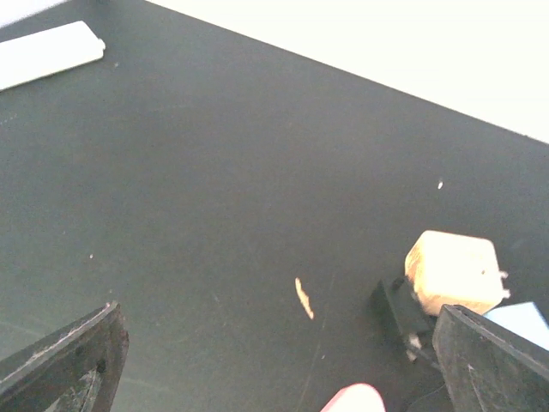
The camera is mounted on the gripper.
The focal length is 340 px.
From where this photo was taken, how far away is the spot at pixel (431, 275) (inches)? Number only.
10.5

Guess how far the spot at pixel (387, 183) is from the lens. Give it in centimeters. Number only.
39.1

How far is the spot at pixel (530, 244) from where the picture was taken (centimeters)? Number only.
34.3

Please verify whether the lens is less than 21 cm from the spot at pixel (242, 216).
No.

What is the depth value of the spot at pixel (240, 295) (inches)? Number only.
12.2

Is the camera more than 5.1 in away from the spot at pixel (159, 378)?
Yes.

